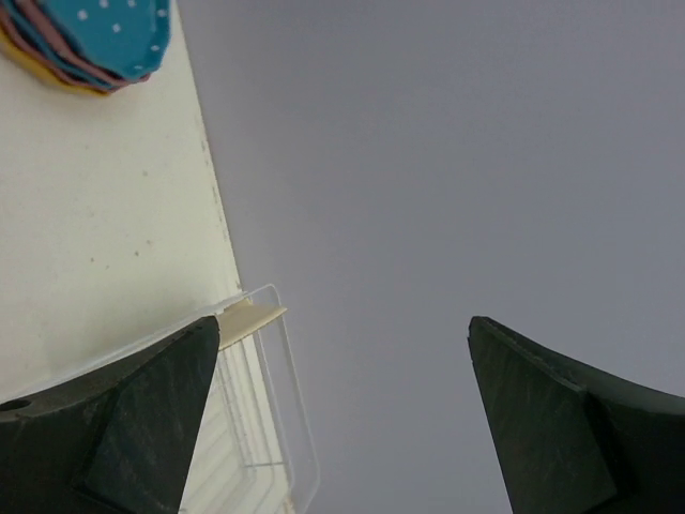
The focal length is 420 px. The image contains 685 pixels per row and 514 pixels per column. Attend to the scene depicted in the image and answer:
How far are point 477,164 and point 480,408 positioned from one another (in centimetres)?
35.9

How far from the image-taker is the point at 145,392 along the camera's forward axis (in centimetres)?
9.6

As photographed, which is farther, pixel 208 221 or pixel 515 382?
pixel 208 221

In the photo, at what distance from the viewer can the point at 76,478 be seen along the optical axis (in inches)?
2.82

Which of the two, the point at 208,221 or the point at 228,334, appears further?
the point at 208,221

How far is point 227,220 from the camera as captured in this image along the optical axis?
698mm

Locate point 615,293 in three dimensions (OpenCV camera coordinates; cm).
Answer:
(35.5, 4.5, 55.2)

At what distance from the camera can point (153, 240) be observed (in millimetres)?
533

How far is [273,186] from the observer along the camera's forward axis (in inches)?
26.26

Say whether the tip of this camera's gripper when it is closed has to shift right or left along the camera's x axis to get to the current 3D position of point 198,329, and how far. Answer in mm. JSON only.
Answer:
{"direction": "left", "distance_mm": 45}

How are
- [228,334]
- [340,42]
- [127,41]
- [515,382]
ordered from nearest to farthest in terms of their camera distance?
[515,382], [228,334], [127,41], [340,42]

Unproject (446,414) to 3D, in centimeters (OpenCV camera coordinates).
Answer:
(15.3, 23.9, 64.8)

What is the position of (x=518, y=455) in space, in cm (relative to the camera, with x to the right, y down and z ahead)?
(4.4, 5.0, 10.7)

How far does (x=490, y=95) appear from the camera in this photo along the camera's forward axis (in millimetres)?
557

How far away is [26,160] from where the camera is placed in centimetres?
39.0

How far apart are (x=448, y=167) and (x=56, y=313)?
1.623 feet

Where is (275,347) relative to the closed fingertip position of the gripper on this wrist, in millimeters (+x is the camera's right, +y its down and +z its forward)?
(-120, 125, 565)

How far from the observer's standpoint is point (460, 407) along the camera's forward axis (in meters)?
0.640

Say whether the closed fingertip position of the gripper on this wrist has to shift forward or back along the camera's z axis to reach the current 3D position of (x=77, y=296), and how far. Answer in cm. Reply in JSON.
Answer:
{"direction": "forward", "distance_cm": 27.1}

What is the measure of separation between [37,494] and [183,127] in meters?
0.639

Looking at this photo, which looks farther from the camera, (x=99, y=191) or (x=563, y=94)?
(x=563, y=94)

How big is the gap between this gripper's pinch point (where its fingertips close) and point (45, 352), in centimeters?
36.5

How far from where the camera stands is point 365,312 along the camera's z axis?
0.658 meters

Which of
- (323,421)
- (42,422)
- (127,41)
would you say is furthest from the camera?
(323,421)

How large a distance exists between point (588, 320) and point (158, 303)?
565mm

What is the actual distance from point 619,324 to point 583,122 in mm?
270

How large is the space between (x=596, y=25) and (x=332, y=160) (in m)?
0.377
